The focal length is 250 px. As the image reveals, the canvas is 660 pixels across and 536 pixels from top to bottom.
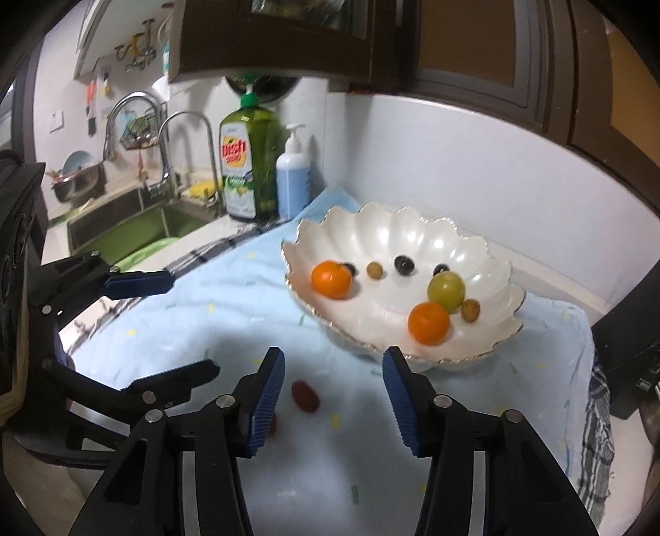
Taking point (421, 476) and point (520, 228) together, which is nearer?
point (421, 476)

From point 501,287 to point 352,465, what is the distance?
26.0cm

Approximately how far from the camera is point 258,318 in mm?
279

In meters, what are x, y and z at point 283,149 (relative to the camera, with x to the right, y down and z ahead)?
(-0.091, -0.245, 0.411)

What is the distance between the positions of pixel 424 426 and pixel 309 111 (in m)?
0.491

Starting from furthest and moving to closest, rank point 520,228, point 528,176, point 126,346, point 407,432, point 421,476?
point 520,228 > point 528,176 > point 126,346 > point 421,476 > point 407,432

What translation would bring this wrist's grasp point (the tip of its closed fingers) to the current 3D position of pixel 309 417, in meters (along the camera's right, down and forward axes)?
(-0.021, 0.077, 0.066)

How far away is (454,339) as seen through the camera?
251 millimetres

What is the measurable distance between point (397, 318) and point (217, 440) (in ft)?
0.829

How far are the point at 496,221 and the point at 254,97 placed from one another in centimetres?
45.7

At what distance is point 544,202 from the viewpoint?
0.870ft

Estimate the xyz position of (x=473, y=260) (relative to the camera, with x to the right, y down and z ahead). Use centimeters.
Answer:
(20.0, -3.3, 32.3)

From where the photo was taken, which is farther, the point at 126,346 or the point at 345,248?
the point at 345,248

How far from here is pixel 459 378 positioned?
22.5cm

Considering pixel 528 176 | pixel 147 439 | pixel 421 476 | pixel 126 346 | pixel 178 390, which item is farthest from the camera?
pixel 528 176

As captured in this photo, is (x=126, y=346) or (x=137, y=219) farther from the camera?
(x=137, y=219)

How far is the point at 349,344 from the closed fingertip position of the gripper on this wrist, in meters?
0.075

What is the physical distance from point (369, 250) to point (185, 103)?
73.3cm

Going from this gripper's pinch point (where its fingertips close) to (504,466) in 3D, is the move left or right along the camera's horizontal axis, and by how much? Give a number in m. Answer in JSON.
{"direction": "right", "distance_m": 0.047}

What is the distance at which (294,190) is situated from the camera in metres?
0.425

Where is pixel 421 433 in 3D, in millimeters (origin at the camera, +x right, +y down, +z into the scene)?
(28, 46, 66)

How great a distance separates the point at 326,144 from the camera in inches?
16.29

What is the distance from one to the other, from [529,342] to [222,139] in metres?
0.581

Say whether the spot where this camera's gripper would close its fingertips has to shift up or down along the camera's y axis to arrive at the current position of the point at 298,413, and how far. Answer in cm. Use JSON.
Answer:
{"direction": "down", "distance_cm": 7.4}

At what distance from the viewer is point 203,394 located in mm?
199

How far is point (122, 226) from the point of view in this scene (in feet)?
1.807

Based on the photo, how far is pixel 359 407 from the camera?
20.4 centimetres
